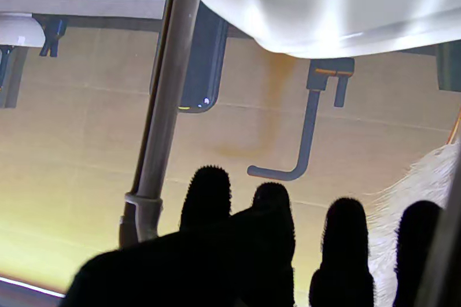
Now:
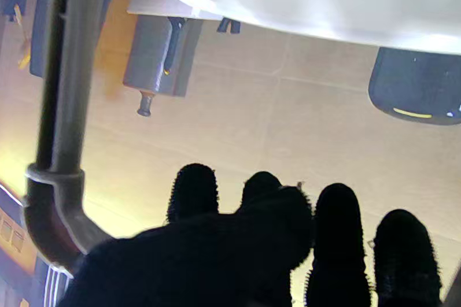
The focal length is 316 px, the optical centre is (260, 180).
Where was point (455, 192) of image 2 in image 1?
[208, 156]
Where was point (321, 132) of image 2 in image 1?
[121, 125]
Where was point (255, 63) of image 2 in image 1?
[71, 78]
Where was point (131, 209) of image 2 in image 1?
out of view
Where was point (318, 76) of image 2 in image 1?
[117, 85]
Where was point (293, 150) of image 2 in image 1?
[103, 141]
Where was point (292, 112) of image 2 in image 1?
[100, 113]
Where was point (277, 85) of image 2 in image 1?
[88, 94]
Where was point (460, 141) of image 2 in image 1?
[207, 122]
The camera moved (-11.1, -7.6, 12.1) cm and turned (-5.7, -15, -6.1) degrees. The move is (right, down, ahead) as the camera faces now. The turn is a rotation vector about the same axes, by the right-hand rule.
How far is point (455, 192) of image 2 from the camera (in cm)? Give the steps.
In image 1: (208, 156)
Lens distortion: small
Without the rotation = (208, 156) rotated by (5.7, 15, 6.1) degrees = (296, 123)
Parallax in x = 296 - 455 = -159 px
Pixels from centre = 296 - 260 = 36 px
Depth = (focal length × move right - pixels from centre × move ahead) / parallax = (316 × (-11.1) - 36 × 12.1) / (-159) = (-3507.6 - 435.6) / (-159) = -3943.2 / (-159) = 24.8 cm
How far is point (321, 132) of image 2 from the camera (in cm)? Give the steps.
In image 1: (121, 125)
Lens distortion: small
Without the rotation = (121, 125) rotated by (5.7, 15, 6.1) degrees = (217, 87)
Parallax in x = 217 - 321 = -104 px
Pixels from centre = 217 - 260 = -43 px
Depth = (focal length × move right - pixels from centre × move ahead) / parallax = (316 × (-11.1) - (-43) × 12.1) / (-104) = (-3507.6 - (-520.3)) / (-104) = -2987.3 / (-104) = 28.7 cm
